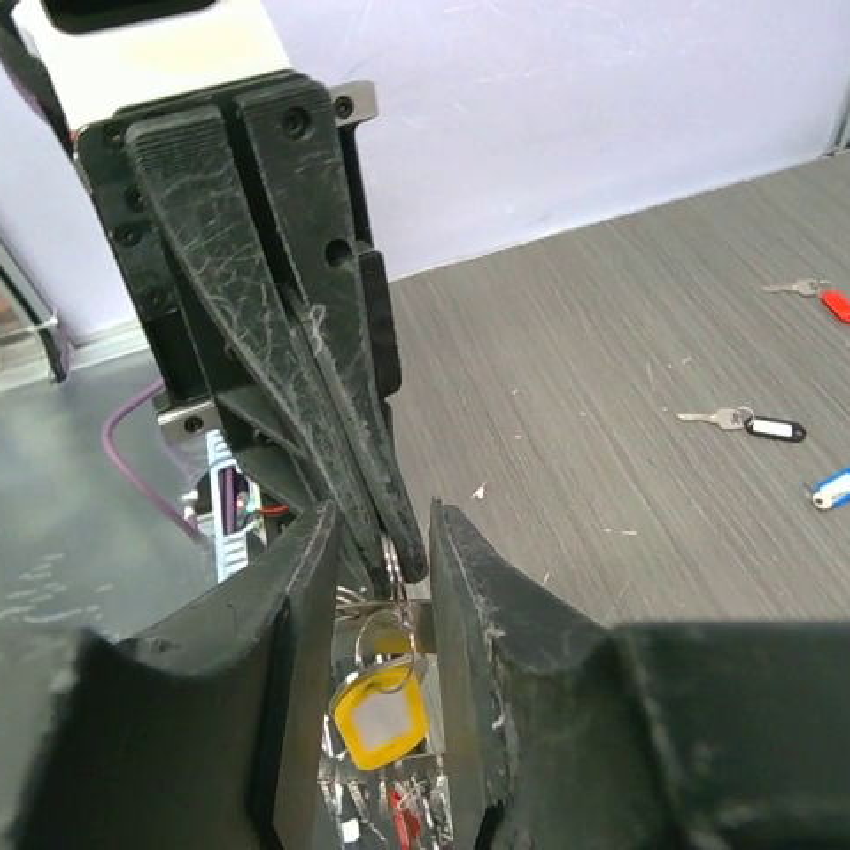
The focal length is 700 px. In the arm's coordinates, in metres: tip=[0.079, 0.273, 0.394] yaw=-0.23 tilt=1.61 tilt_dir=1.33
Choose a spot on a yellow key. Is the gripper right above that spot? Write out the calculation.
Yellow key: pixel (379, 721)
Spot straight below the gripper: (394, 558)
Error right in the image ≈ -0.010 m
Error up in the image ≈ -0.025 m
Image right, in the arm's axes = (cos(yaw), sin(yaw)) = (cos(-0.23), sin(-0.23)) = (0.974, -0.228)
Image up, in the arm's axes = (-sin(yaw), cos(yaw)) = (0.228, 0.974)
Move = error right × image right + error up × image up = -0.010 × (0.974, -0.228) + (-0.025) × (0.228, 0.974) = (-0.015, -0.022) m
Target = tip + move = (0.079, 0.273) + (-0.015, -0.022) = (0.064, 0.251) m
Distance to move = √((-0.015)² + (-0.022)²) = 0.027 m
Lined up (within 0.02 m)? 0.027 ≥ 0.02, so no
